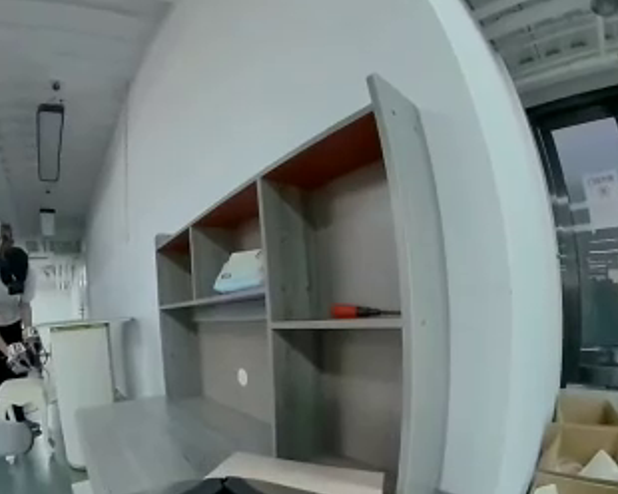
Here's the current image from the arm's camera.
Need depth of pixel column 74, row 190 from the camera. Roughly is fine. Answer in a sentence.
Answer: Pixel column 74, row 190 is at a depth of 3.16 meters.
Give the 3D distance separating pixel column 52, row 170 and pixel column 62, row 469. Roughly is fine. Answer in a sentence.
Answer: The real-world distance between pixel column 52, row 170 and pixel column 62, row 469 is approximately 2.55 meters.
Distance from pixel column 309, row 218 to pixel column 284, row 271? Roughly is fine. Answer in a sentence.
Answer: The distance separating pixel column 284, row 271 and pixel column 309, row 218 is roughly 0.14 meters.
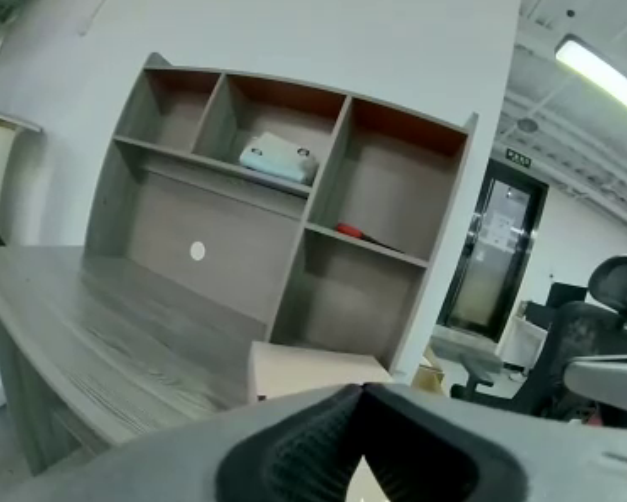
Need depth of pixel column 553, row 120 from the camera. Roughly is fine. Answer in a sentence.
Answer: Pixel column 553, row 120 is at a depth of 1.63 meters.
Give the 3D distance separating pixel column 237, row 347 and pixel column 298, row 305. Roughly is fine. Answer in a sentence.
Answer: The real-world distance between pixel column 237, row 347 and pixel column 298, row 305 is approximately 0.18 meters.
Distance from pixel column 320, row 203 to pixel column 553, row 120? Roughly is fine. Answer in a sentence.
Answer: The distance separating pixel column 553, row 120 and pixel column 320, row 203 is roughly 2.74 meters.
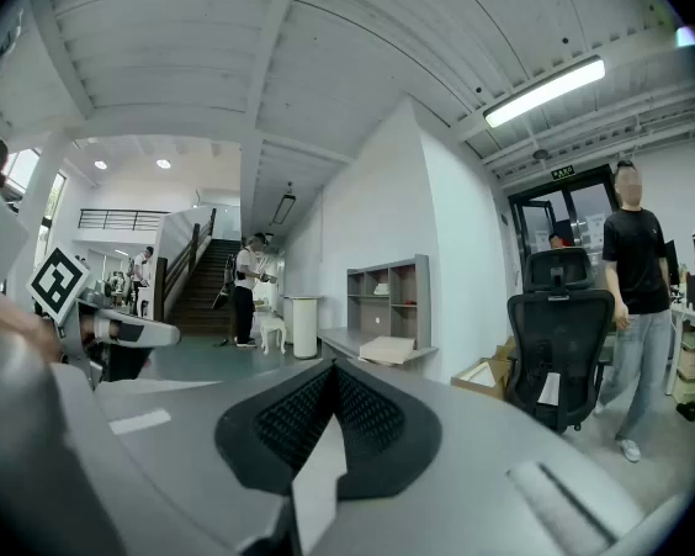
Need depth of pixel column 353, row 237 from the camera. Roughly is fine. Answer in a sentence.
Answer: Pixel column 353, row 237 is at a depth of 2.06 meters.
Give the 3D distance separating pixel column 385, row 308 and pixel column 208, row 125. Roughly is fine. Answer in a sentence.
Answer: The real-world distance between pixel column 385, row 308 and pixel column 208, row 125 is approximately 2.57 meters.
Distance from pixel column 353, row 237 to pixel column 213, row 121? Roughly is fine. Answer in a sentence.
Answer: The distance separating pixel column 213, row 121 and pixel column 353, row 237 is roughly 2.01 meters.
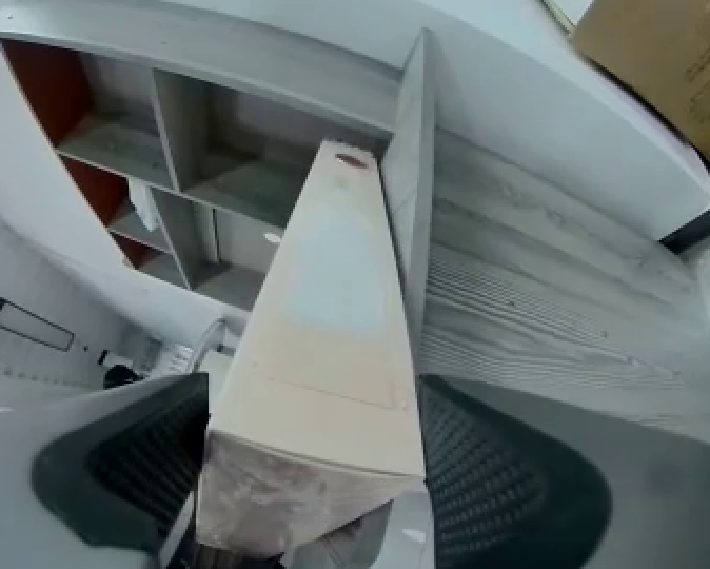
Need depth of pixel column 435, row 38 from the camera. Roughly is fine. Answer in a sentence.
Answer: Pixel column 435, row 38 is at a depth of 0.30 meters.
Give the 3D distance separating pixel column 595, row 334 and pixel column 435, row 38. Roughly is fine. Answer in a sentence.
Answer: The real-world distance between pixel column 595, row 334 and pixel column 435, row 38 is approximately 0.38 meters.
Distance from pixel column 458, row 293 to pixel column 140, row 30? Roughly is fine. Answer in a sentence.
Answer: The distance separating pixel column 140, row 30 and pixel column 458, row 293 is roughly 0.44 meters.
